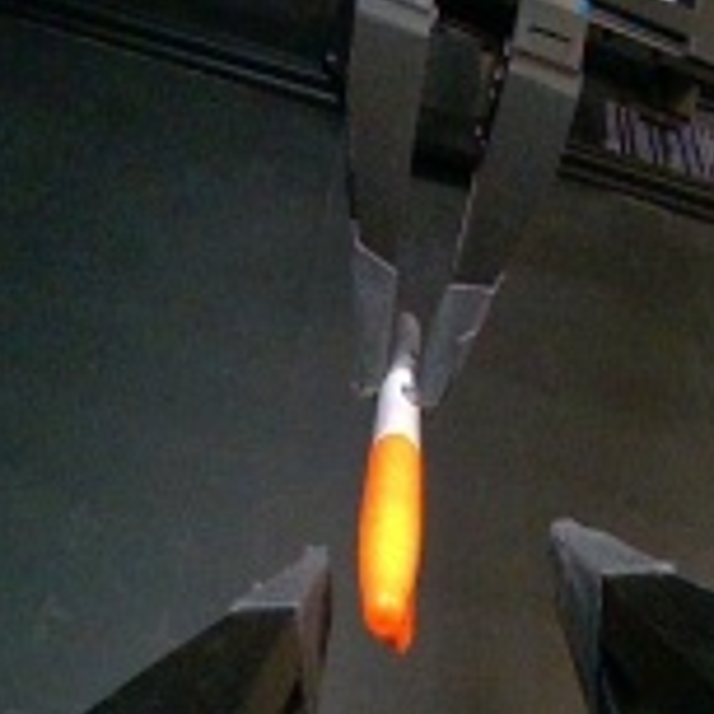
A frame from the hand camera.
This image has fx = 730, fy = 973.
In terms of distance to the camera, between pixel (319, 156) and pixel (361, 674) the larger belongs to pixel (319, 156).
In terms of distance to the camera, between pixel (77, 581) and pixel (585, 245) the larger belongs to pixel (585, 245).
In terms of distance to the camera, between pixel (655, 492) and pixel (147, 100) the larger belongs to pixel (147, 100).
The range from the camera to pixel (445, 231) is 55.9 centimeters.
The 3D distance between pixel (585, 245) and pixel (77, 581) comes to 41.9 centimeters.
